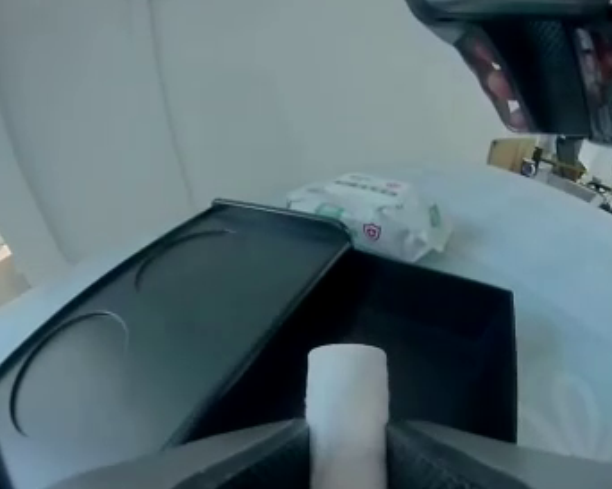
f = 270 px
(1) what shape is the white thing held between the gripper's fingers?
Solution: a cylinder
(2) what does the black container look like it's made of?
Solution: plastic
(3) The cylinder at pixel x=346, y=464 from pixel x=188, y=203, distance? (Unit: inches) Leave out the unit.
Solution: 23.6
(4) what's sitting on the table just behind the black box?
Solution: a white soft packet
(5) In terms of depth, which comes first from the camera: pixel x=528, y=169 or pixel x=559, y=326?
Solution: pixel x=559, y=326
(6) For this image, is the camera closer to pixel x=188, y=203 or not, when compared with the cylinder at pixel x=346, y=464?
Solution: No.
